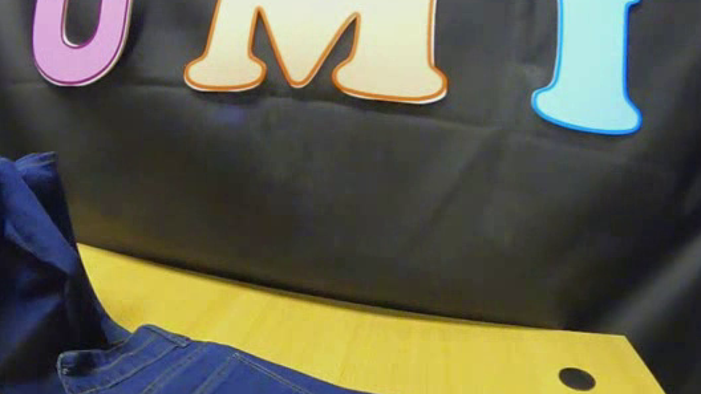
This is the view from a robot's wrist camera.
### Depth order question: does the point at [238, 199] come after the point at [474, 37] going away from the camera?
yes

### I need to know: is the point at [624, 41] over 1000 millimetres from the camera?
no

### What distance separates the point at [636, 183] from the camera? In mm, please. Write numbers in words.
five hundred seventeen millimetres

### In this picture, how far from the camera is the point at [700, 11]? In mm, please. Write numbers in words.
four hundred thirty-six millimetres

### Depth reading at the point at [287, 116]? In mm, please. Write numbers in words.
five hundred seventy millimetres

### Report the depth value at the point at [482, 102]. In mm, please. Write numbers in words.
five hundred thirty-three millimetres

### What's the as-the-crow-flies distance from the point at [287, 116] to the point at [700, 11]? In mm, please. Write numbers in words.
six hundred seventy-eight millimetres

